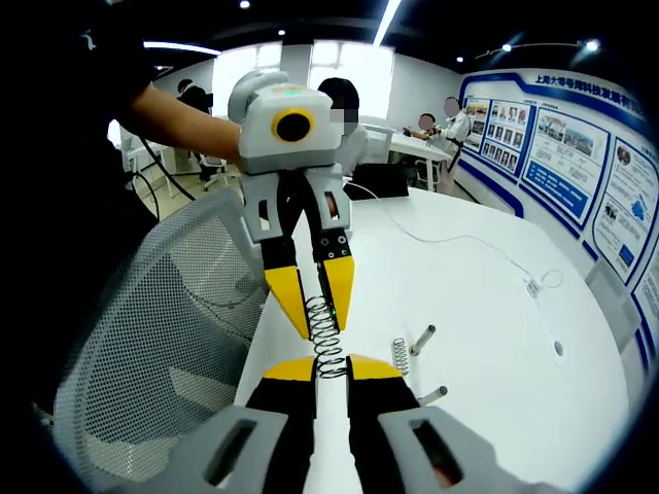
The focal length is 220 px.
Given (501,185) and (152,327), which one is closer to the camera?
(152,327)

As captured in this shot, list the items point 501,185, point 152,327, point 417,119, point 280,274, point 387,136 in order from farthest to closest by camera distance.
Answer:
point 417,119 > point 501,185 > point 387,136 > point 152,327 > point 280,274

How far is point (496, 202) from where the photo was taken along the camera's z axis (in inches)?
95.77

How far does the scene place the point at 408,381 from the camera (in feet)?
0.748

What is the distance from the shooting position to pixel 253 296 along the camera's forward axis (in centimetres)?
33.9

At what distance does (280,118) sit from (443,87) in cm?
500.3

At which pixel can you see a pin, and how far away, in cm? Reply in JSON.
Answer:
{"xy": [421, 341], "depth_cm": 24.1}

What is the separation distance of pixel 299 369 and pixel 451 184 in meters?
2.880

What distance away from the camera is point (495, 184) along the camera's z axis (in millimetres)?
2422

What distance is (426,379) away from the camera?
230mm

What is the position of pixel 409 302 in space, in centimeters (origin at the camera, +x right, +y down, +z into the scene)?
(12.4, 7.7, 33.4)

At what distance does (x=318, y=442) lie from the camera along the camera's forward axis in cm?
16.5

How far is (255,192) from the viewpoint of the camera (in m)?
0.153

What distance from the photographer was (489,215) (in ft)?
2.269

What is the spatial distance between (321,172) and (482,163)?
3811mm

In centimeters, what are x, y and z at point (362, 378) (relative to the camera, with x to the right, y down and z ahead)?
(1.3, 5.2, 8.1)

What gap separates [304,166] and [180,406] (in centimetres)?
30.2

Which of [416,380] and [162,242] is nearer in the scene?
[162,242]
